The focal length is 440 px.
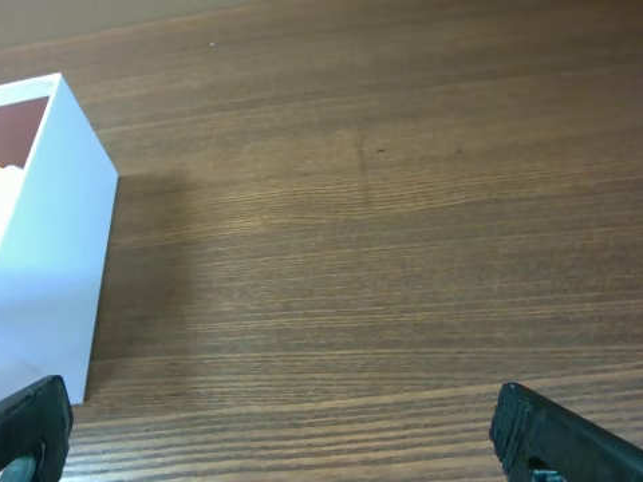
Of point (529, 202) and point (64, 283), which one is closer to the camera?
point (64, 283)

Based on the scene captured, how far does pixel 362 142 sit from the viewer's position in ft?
1.142

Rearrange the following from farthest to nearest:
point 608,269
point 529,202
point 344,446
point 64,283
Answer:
point 529,202 > point 608,269 > point 64,283 > point 344,446

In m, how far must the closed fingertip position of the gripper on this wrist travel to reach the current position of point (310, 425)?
0.131

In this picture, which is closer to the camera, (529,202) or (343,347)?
(343,347)

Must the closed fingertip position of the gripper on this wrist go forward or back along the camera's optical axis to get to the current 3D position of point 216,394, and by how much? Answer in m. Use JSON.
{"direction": "forward", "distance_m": 0.131}

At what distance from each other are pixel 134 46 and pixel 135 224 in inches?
11.90

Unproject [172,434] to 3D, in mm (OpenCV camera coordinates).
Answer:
(-75, 97, 213)

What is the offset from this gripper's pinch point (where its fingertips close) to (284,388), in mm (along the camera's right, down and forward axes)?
(-12, 42, 130)

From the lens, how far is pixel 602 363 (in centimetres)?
22.3

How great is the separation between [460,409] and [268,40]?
1.370ft

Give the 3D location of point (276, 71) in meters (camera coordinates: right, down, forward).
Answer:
(-0.045, -0.169, 0.430)

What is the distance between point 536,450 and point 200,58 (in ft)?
1.568

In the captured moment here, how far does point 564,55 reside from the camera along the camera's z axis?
0.403 meters

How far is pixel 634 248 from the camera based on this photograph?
266mm

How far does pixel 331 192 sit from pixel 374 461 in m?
0.178

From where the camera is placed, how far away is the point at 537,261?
10.41 inches

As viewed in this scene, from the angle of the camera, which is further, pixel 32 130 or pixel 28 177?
pixel 32 130

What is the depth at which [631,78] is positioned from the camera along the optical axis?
14.67 inches

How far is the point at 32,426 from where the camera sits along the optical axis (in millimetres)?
75

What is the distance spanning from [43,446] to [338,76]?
0.392 metres

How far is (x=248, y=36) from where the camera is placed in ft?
1.584

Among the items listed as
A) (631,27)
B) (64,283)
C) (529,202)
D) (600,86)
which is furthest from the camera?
(631,27)

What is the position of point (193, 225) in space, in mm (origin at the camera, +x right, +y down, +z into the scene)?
(-91, -11, 303)

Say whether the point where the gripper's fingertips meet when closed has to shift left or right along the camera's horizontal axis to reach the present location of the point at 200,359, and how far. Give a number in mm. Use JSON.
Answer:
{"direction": "left", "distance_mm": 61}

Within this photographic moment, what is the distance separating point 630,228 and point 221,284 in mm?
252

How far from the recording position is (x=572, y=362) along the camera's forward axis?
22.5cm
